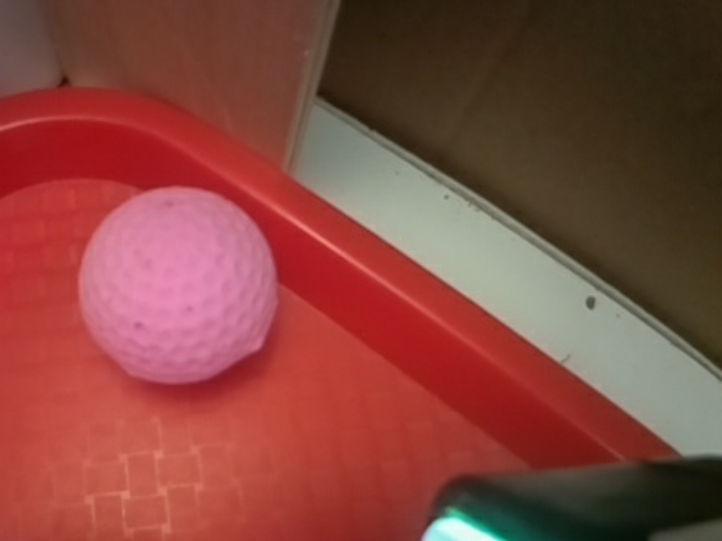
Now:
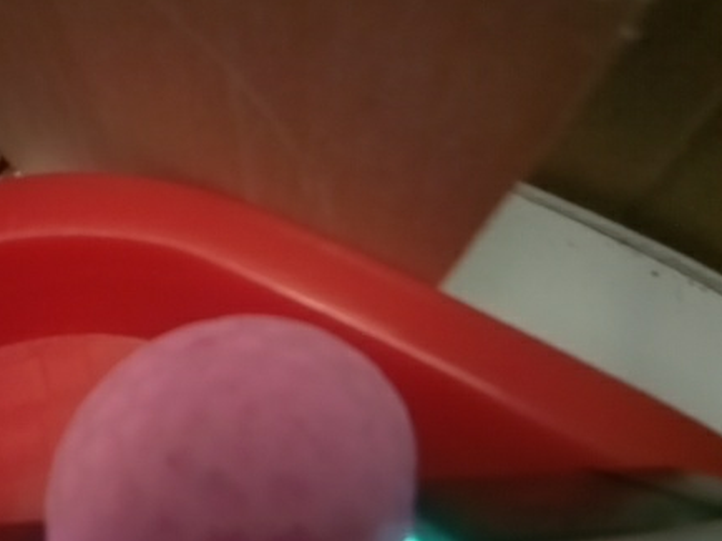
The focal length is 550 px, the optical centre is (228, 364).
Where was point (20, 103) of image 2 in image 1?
[82, 47]
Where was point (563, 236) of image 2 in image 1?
[394, 167]
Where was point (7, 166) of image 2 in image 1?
[67, 81]
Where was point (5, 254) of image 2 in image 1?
[66, 127]
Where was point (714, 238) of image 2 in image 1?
[487, 178]
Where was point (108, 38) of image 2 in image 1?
[132, 24]
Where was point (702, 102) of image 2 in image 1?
[466, 89]
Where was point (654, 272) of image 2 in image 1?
[447, 196]
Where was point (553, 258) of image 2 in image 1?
[383, 179]
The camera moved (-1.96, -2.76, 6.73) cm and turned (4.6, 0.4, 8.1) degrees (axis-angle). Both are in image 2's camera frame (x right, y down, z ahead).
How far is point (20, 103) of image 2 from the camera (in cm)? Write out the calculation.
Same point in image 1: (82, 47)
Lens distortion: too large to triangulate
Depth by eye: about 7.8 cm
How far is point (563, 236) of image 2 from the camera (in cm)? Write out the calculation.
Same point in image 1: (394, 167)
Lens distortion: too large to triangulate
Depth by eye: about 9.2 cm
